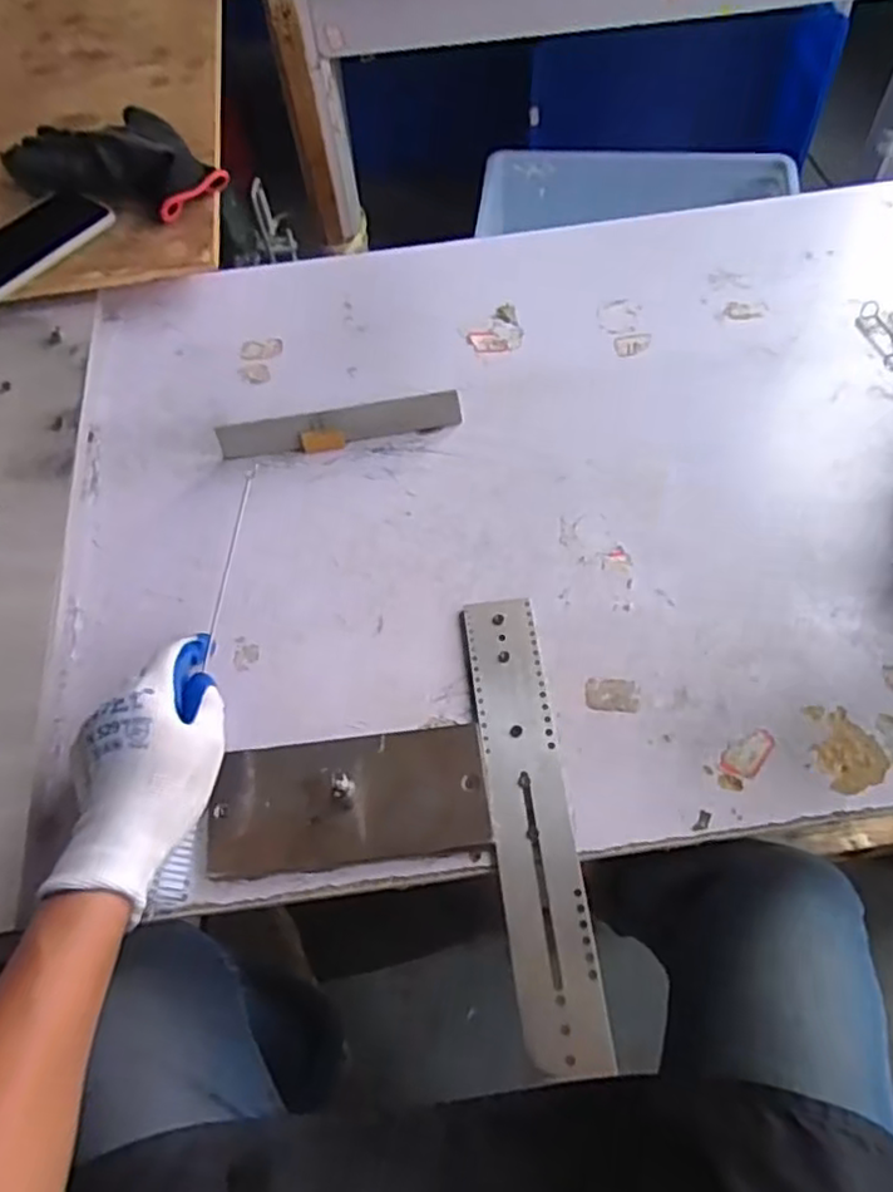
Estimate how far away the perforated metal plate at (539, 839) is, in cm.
50.3
